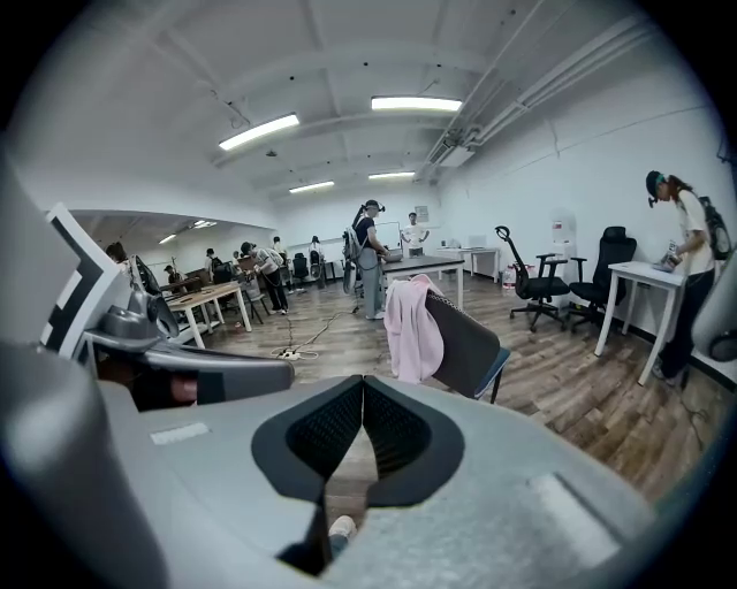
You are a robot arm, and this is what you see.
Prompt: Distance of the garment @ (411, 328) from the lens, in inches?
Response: Estimated at 18 in.

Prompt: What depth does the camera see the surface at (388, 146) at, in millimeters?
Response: It's about 3346 mm away.

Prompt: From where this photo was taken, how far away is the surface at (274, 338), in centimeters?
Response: Somewhere near 204 cm.

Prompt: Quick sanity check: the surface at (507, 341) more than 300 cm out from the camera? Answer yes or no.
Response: No.

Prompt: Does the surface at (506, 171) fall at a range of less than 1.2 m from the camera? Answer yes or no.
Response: No.

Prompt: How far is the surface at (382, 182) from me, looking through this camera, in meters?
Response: Maybe 4.92 m.

